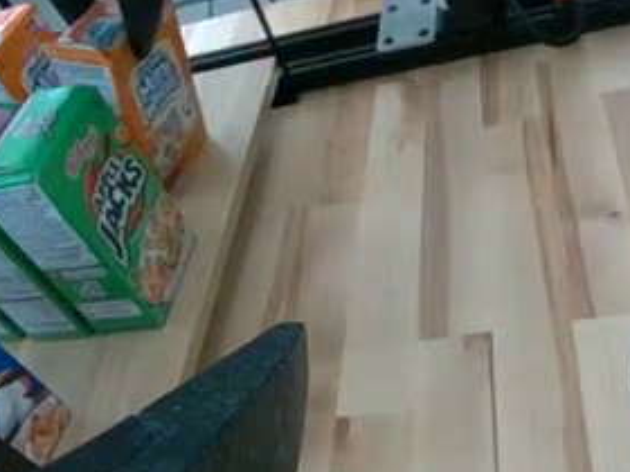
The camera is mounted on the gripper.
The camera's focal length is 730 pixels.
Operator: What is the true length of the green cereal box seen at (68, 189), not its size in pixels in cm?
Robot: 12.5 centimeters.
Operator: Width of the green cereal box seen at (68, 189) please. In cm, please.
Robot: 7.9 centimeters.
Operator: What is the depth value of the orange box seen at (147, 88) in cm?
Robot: 45.9 centimeters.
